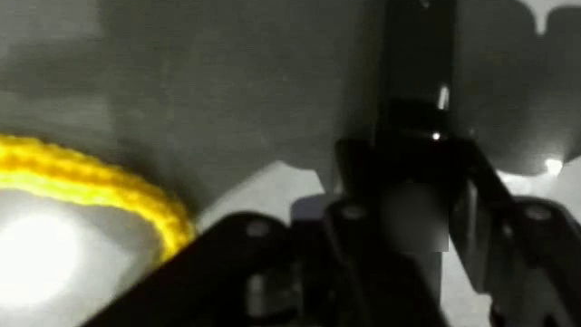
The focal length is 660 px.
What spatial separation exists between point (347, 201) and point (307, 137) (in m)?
0.042

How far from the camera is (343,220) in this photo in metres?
0.125

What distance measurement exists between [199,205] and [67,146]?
0.125 ft

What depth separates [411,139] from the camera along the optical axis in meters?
0.160

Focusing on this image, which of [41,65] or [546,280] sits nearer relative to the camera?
[546,280]

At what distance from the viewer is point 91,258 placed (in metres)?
0.188

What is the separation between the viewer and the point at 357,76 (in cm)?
16.4

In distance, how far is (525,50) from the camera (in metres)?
0.159

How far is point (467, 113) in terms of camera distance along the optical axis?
0.166 m

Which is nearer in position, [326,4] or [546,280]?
[546,280]

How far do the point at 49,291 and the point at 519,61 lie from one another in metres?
0.142

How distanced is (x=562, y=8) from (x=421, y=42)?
0.112 ft

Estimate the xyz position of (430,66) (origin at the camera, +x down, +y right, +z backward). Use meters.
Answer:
(-0.023, 0.033, -0.157)

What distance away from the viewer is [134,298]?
0.101 metres

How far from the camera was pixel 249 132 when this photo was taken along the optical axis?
6.73 inches

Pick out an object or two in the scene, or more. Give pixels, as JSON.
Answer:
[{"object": "yellow cord", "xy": [82, 177]}]

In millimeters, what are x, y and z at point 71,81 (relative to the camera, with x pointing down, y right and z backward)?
(-21, -56, -168)
